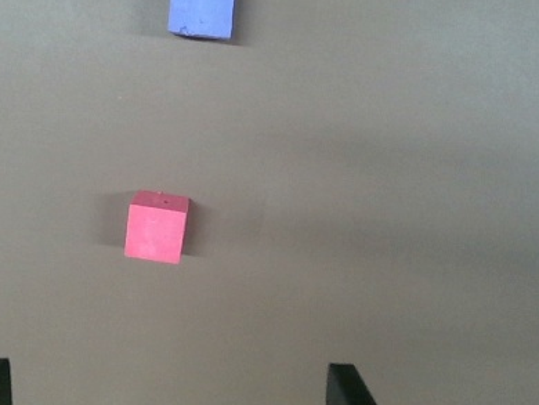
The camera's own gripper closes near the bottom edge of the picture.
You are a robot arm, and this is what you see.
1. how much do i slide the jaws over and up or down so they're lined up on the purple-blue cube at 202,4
Right 0.9 cm, up 20.9 cm
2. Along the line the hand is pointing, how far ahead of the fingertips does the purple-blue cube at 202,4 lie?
36.9 cm
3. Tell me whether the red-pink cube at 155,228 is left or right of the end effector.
Left
